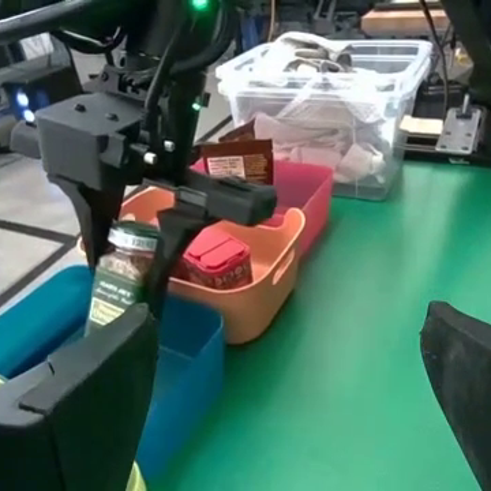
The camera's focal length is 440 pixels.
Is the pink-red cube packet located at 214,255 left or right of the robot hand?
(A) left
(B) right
A

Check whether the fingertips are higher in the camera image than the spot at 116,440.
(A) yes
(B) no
A

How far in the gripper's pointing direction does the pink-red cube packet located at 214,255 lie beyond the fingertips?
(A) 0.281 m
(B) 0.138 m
A

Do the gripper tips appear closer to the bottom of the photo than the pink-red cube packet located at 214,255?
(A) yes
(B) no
A

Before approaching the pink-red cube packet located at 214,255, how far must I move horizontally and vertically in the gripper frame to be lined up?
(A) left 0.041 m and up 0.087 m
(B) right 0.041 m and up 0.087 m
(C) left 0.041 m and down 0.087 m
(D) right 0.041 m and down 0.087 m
C

